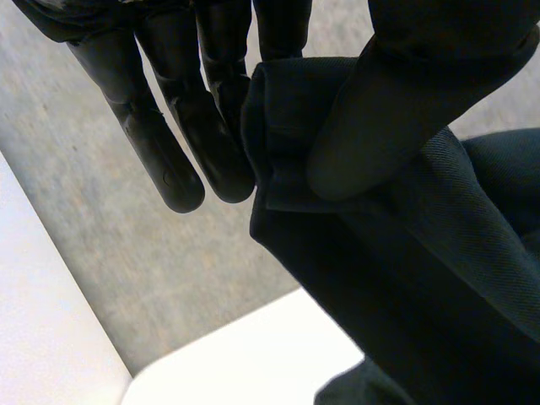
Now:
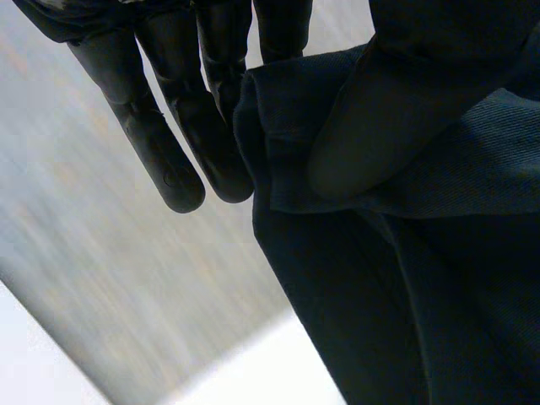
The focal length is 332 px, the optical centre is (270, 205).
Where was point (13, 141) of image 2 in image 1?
[68, 119]
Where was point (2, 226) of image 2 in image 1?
[49, 184]
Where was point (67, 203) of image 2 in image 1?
[101, 174]
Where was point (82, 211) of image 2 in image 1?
[112, 182]
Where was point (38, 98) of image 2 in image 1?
[93, 90]
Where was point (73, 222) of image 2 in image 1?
[104, 189]
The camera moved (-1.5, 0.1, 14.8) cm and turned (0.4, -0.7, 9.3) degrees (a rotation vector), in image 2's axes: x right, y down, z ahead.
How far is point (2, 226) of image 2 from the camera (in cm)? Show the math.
Same point in image 1: (49, 184)
Lens distortion: small
Corrected for the turn = (49, 184) rotated by (-0.4, 0.7, -9.3) degrees = (55, 222)
Disparity in x = 55 - 2 = 53 px
Pixels from centre = 55 - 270 = -215 px
Depth = (focal length * move right - pixels from centre * move ahead) / disparity = (332 * (-1.5) - (-215) * 14.8) / 53 = (-498 - (-3182)) / 53 = 2684 / 53 = 50.6 cm
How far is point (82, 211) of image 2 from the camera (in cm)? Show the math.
Same point in image 1: (112, 182)
Lens distortion: small
Corrected for the turn = (112, 182) rotated by (-0.4, 0.7, -9.3) degrees = (116, 210)
Disparity in x = 116 - 82 = 34 px
Pixels from centre = 116 - 270 = -154 px
Depth = (focal length * move right - pixels from centre * move ahead) / disparity = (332 * (-1.5) - (-154) * 14.8) / 34 = (-498 - (-2279.2)) / 34 = 1781.2 / 34 = 52.4 cm
